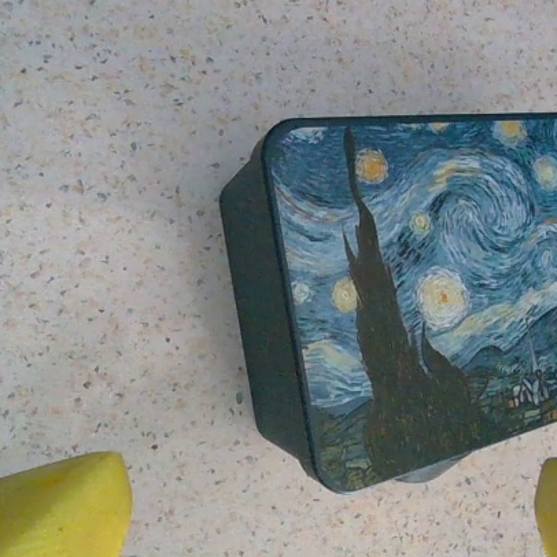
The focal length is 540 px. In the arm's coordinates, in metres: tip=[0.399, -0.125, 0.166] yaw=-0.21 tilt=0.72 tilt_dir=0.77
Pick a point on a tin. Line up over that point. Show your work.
Tin: pixel (461, 290)
Spot straight below the gripper: (180, 401)
Offset right in the picture ≈ 0.089 m
Offset up in the picture ≈ 0.044 m
Picture right, in the arm's axes = (cos(yaw), sin(yaw)) = (cos(-0.21), sin(-0.21)) = (0.978, -0.208)
Picture up, in the arm's axes = (-sin(yaw), cos(yaw)) = (0.208, 0.978)
Move = offset right * picture right + offset up * picture up = 0.089 * (0.978, -0.208) + 0.044 * (0.208, 0.978) = (0.096, 0.025) m
New position = tip + move = (0.399, -0.125) + (0.096, 0.025) = (0.495, -0.100) m
Length of the move = sqrt(0.096^2 + 0.025^2) = 0.099 m
Lined up already (within 0.02 m)? 0.099 >= 0.02, so no
